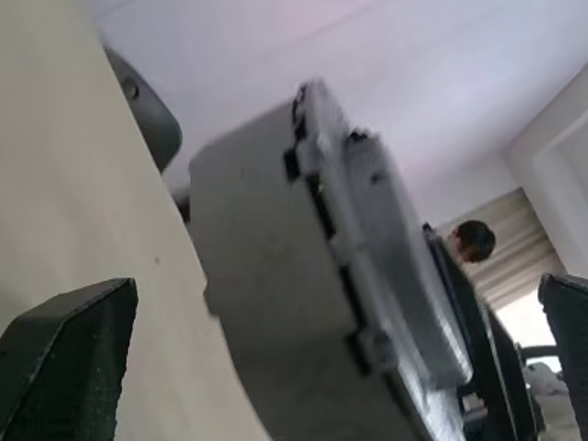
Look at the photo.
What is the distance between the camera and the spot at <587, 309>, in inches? ~3.5 in
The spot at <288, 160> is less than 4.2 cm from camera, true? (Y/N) N
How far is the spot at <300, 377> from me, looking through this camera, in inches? ~3.6 in
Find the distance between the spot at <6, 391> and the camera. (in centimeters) ~6.4 cm
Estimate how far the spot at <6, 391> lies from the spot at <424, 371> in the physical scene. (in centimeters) ~6.4 cm
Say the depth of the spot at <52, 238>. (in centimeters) ~28.7 cm
